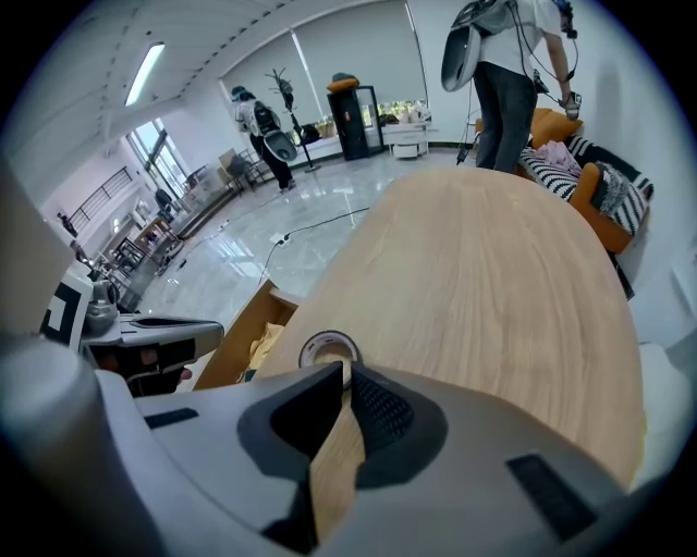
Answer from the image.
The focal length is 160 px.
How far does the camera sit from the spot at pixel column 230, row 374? approx. 26 cm
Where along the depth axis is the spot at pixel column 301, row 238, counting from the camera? approx. 112 cm
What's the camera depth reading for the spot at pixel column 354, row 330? approx. 16 cm
